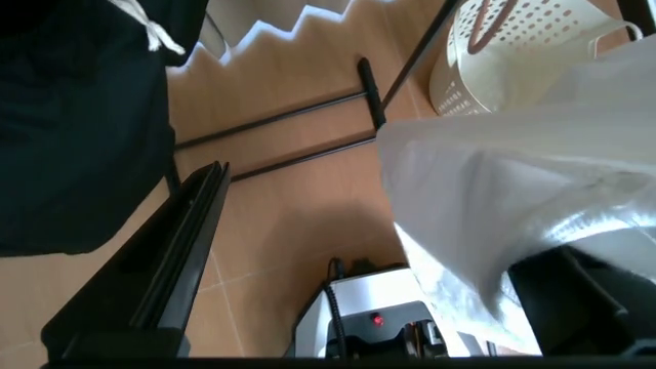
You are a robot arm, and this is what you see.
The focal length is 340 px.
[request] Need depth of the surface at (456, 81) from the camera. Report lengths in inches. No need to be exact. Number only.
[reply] 35
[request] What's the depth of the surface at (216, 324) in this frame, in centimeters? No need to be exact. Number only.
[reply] 115
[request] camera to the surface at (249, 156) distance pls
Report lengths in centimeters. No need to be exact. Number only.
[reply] 118
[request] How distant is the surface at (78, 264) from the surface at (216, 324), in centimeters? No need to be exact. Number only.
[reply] 53
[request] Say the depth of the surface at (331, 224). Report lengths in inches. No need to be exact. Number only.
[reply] 46
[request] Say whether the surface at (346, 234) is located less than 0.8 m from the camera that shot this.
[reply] no
